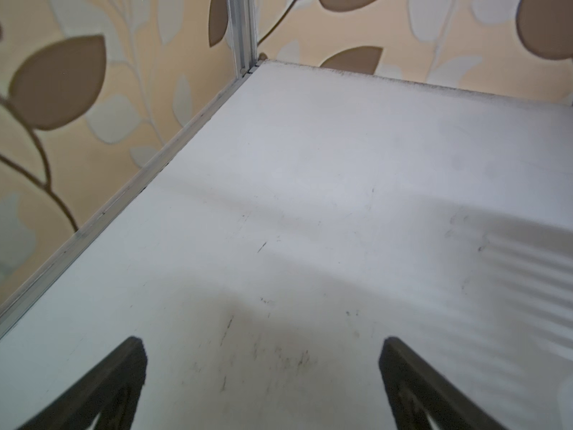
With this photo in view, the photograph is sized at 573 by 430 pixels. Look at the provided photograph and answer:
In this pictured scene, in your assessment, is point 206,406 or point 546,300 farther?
point 546,300

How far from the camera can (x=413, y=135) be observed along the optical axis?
31.2 centimetres

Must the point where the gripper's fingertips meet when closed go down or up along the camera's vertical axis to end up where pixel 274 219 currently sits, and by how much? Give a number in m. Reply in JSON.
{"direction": "up", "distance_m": 0.047}

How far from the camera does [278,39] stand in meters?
0.443

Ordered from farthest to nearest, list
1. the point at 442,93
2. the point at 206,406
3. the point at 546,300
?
the point at 442,93, the point at 546,300, the point at 206,406

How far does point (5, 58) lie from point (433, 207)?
0.382 m

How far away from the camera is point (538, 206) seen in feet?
0.809

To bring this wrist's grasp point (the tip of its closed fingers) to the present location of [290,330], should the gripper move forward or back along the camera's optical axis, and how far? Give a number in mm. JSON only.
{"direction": "forward", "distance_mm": 76}

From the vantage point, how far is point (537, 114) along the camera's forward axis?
34.1 cm

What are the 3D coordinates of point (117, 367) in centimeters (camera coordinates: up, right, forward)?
(-4.6, -5.5, 7.3)

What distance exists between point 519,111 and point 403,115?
14.9 cm

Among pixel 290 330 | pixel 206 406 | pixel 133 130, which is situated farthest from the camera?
pixel 133 130

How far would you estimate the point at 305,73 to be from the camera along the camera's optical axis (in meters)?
0.411

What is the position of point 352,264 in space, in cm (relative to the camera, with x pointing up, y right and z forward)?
(-3.8, 5.2, 20.2)

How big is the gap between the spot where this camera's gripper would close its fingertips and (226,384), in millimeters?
79

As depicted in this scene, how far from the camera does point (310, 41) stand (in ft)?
1.401

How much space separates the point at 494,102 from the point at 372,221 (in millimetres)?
286

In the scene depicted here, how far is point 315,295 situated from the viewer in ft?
0.606

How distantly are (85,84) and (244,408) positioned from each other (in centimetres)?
30.6

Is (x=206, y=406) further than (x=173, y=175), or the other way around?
(x=173, y=175)

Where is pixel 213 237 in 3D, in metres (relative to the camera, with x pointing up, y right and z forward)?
(-0.019, -0.067, 0.211)

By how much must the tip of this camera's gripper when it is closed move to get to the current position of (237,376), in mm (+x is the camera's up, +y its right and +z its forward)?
(-46, -22, 58)

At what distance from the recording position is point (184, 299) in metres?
0.178

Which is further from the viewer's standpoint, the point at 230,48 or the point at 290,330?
the point at 230,48

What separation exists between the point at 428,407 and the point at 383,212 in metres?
0.179

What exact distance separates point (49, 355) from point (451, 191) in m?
0.361

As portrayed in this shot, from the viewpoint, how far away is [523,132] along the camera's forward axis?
316 mm
